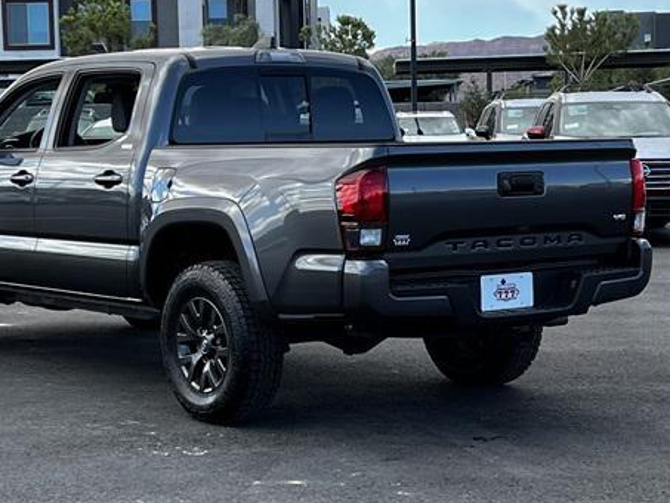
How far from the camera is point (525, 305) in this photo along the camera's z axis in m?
7.05

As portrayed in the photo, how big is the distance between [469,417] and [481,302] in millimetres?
921

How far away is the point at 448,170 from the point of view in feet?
22.0

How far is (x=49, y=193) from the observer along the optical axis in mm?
8296

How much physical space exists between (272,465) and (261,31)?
47.4 metres

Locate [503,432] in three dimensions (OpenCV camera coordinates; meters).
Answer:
(0.84, 0.90, 7.20)

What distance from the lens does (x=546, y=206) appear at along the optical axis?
278 inches

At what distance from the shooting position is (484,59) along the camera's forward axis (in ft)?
157

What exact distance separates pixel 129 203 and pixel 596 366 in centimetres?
321

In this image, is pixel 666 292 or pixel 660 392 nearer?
pixel 660 392

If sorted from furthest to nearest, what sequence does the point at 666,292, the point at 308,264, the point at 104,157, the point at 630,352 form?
the point at 666,292, the point at 630,352, the point at 104,157, the point at 308,264

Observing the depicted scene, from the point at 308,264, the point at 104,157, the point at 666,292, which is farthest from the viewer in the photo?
the point at 666,292

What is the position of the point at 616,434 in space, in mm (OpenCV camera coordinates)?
(1381, 898, 7161)

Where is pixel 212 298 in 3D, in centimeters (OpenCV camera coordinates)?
(-61, 23, 717)

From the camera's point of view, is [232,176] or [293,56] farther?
[293,56]

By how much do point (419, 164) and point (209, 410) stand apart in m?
1.69

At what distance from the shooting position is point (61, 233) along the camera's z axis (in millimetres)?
8230

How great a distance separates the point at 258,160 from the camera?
7.03 meters

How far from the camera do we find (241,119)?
8.20 meters

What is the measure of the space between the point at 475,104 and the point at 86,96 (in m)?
37.6

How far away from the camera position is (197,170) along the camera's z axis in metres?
7.31

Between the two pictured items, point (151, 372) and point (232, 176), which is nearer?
point (232, 176)

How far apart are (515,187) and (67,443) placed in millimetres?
2493
